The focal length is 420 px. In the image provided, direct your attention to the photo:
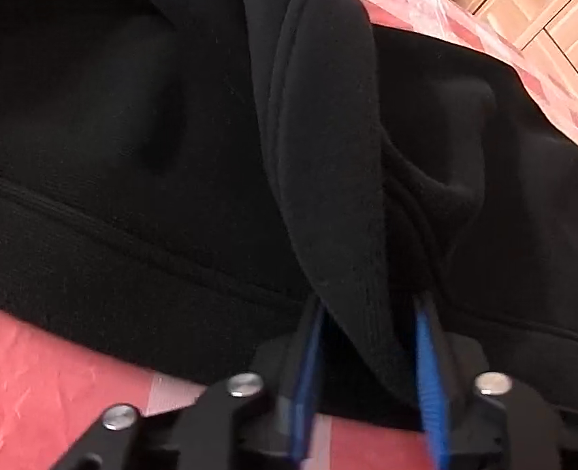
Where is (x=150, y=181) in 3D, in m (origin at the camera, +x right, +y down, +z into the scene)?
(-0.048, -0.017, 0.139)

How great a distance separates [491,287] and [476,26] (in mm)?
454

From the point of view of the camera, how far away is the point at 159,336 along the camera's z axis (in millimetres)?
118

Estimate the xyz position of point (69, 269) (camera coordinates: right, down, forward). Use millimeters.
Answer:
(-67, 11, 114)

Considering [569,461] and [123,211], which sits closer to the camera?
[569,461]

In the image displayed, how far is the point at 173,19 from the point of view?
0.175 m

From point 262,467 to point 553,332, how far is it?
0.555ft

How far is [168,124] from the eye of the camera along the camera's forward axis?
0.502 feet

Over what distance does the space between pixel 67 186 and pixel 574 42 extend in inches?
45.40

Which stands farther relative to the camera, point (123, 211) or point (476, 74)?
point (476, 74)

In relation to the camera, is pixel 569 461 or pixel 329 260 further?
pixel 329 260

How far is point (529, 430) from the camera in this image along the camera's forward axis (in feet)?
0.197

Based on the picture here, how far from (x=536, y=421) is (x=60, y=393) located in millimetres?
119

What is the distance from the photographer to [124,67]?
0.157 m

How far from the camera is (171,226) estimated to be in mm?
135

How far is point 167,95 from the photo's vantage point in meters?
0.158

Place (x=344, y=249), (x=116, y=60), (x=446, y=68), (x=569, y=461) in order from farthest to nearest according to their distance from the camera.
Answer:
(x=446, y=68), (x=116, y=60), (x=344, y=249), (x=569, y=461)

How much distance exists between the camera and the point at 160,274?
12.6 centimetres

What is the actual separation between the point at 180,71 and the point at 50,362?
0.124m

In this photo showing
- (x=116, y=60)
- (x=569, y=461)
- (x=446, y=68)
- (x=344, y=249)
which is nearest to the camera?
(x=569, y=461)

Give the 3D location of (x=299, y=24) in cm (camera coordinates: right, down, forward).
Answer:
(0.1, -6.4, 11.7)

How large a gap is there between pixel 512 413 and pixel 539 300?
0.474ft

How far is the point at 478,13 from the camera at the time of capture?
127.3cm
